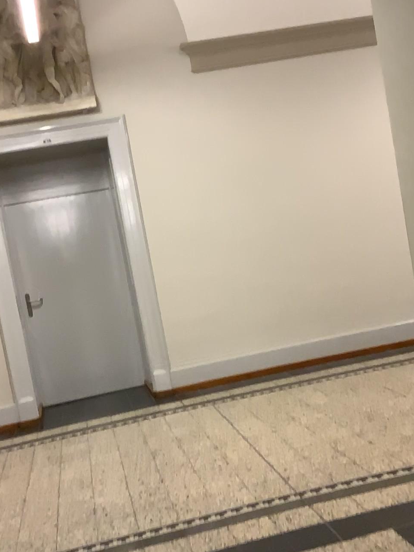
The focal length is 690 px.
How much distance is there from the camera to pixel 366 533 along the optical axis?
287cm

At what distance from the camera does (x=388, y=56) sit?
2657 millimetres

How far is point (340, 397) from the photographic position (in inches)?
198

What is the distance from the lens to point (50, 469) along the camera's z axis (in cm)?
445

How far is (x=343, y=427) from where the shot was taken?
4.33 metres

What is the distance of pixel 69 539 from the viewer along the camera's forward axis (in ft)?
10.8

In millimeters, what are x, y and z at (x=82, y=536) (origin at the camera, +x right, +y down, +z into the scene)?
(-601, 1262, 3298)

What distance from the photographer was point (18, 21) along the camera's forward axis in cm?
424

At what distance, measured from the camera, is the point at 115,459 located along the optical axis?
14.5 ft

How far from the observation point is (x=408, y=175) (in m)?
2.64
